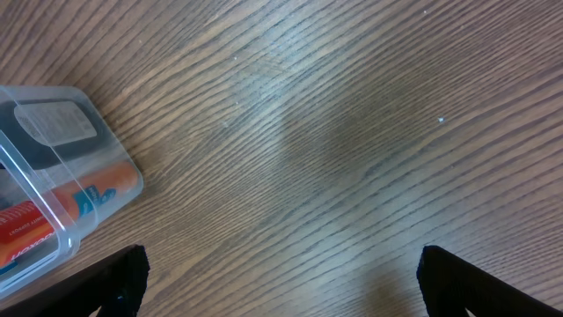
Prompt: is the orange tube left of the jaws
True or false?
Response: true

Prompt: Before grasping the container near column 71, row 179, should you move the gripper right? True or false?
Response: false

Prompt: How far forward, along the gripper's axis, is the container from the tips of the jaws?
Response: In the pointing direction, the distance still to close between the jaws and the container is 0.104 metres.

